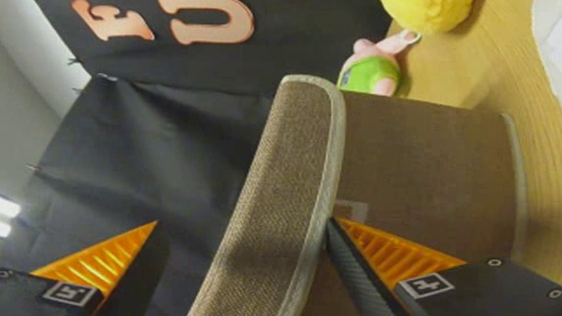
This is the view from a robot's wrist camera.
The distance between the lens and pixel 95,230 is 0.989 m.
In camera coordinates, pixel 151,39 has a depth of 1.026 m.
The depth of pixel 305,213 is 0.140 m.
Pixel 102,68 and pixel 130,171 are 0.579 m apart.
